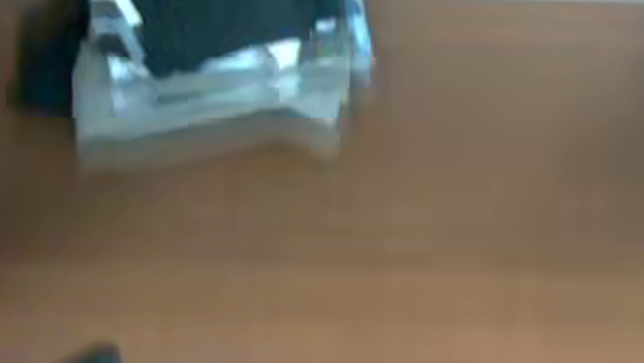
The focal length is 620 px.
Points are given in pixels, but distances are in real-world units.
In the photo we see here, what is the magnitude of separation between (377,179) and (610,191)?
0.220 meters

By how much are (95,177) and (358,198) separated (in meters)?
0.242

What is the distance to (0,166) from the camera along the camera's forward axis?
629mm

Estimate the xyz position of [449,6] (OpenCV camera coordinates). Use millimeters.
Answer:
(148, -203, 697)

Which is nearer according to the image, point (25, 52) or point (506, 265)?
point (506, 265)

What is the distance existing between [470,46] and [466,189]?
0.187 meters

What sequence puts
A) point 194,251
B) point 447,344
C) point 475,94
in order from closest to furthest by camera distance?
point 447,344 → point 194,251 → point 475,94

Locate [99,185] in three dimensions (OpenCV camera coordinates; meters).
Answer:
(-0.198, 0.003, 0.607)

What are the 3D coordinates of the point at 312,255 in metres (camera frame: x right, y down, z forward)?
(-0.006, 0.063, 0.542)

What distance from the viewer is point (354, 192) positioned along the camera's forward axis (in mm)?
572

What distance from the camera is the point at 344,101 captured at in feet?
2.070

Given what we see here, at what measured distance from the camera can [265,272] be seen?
538 mm

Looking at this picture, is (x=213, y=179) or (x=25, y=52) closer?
(x=213, y=179)

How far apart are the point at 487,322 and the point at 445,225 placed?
0.095 meters

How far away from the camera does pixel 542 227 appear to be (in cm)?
53.2

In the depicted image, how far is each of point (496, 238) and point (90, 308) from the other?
0.340 m

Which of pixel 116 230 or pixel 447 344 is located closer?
pixel 447 344

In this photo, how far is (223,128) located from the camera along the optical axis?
630 millimetres

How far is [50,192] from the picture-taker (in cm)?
60.7

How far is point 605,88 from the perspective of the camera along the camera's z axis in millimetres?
610

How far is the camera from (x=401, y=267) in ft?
1.729

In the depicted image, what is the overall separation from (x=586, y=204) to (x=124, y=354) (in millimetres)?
407

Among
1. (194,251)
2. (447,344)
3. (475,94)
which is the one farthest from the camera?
(475,94)
